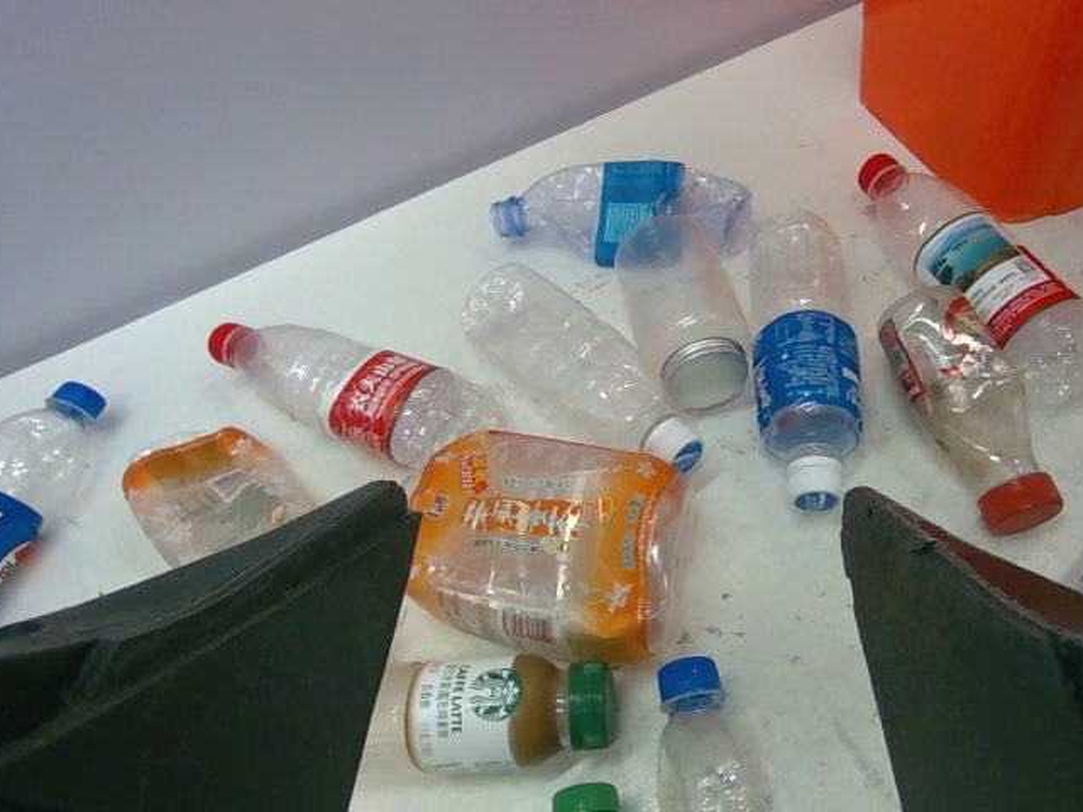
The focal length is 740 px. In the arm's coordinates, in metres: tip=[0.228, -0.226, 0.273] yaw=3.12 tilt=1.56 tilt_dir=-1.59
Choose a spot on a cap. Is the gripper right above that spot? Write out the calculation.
Cap: pixel (1022, 503)
Spot straight below the gripper: (685, 766)
Error right in the image ≈ 0.178 m
Error up in the image ≈ 0.125 m
Image right, in the arm's axes = (cos(yaw), sin(yaw)) = (cos(3.12), sin(3.12)) = (-1.000, 0.022)
Image up, in the arm's axes = (-sin(yaw), cos(yaw)) = (-0.022, -1.000)
Move = error right × image right + error up × image up = 0.178 × (-1.000, 0.022) + 0.125 × (-0.022, -1.000) = (-0.181, -0.121) m
New position = tip + move = (0.228, -0.226) + (-0.181, -0.121) = (0.047, -0.347) m
Distance to move = √((-0.181)² + (-0.121)²) = 0.218 m
Lined up (within 0.02 m)? 0.218 ≥ 0.02, so no
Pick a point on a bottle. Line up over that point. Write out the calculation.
Bottle: pixel (554, 345)
Spot straight below the gripper: (685, 766)
Error right in the image ≈ -0.078 m
Error up in the image ≈ 0.246 m
Image right, in the arm's axes = (cos(yaw), sin(yaw)) = (cos(3.12), sin(3.12)) = (-1.000, 0.022)
Image up, in the arm's axes = (-sin(yaw), cos(yaw)) = (-0.022, -1.000)
Move = error right × image right + error up × image up = -0.078 × (-1.000, 0.022) + 0.246 × (-0.022, -1.000) = (0.073, -0.248) m
New position = tip + move = (0.228, -0.226) + (0.073, -0.248) = (0.301, -0.474) m
Distance to move = √(0.073² + (-0.248)²) = 0.259 m
Lined up before the move (within 0.02 m)? 0.259 ≥ 0.02, so no
